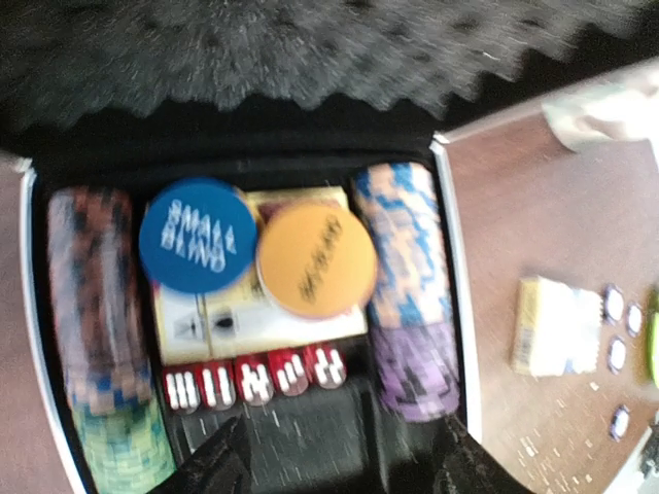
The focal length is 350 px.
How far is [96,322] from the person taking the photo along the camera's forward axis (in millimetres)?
103

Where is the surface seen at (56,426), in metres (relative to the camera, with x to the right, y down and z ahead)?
(-0.118, 0.071, 0.100)

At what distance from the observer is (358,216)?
0.159 metres

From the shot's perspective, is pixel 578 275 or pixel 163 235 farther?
pixel 578 275

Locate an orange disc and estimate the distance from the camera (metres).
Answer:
[316, 257], 0.139 metres

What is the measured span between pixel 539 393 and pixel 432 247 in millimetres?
181

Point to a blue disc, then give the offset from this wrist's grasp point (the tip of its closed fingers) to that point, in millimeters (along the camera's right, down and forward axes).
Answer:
[196, 235], offset (-56, -62, 34)

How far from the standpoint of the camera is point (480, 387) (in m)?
0.209

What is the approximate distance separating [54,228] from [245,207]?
79mm

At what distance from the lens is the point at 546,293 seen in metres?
0.210

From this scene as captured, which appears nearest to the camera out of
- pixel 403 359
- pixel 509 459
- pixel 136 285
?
pixel 136 285

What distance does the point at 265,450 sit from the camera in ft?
0.507

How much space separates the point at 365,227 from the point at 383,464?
0.132 m

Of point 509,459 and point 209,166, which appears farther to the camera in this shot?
point 509,459

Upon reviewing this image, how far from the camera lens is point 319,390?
153 millimetres

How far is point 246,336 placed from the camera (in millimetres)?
138

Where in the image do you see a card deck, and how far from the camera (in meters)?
(257,314), 0.140 meters

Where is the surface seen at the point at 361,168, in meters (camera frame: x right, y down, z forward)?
(0.010, -0.040, 0.150)

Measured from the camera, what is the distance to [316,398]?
0.534 feet

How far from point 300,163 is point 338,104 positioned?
3.1cm
